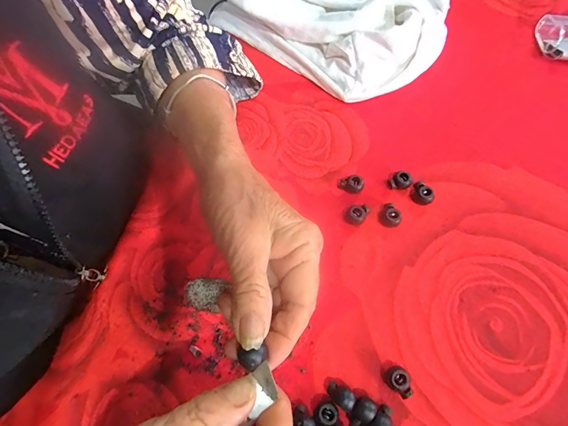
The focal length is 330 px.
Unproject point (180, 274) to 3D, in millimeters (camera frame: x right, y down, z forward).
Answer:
(-80, 47, 257)

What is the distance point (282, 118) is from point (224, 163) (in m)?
0.127

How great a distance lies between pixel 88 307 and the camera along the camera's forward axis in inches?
9.28

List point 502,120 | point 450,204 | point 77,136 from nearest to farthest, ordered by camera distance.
point 77,136
point 450,204
point 502,120

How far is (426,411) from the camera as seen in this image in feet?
0.725

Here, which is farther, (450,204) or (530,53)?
(530,53)

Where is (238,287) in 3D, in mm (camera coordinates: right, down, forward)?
(-24, 40, 178)

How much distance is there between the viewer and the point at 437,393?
0.738 feet

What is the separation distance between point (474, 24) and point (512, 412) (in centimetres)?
36.7

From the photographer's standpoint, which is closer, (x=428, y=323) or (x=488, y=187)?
(x=428, y=323)

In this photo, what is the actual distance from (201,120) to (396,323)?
204 millimetres

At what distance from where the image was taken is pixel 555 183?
27.8 cm

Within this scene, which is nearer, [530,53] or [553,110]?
[553,110]

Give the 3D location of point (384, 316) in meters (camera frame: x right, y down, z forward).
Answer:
(0.074, 0.077, 0.245)

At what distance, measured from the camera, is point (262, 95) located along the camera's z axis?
32.4cm

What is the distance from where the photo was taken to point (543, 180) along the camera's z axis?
280 millimetres

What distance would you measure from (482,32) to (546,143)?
15.1 centimetres

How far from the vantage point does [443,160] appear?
294 millimetres

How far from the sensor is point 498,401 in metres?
0.220

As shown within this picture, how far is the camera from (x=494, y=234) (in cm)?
26.5

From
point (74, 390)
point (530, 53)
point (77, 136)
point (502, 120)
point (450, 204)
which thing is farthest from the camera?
point (530, 53)

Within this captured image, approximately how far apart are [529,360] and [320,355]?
0.470 feet

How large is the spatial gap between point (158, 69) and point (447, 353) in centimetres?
30.4
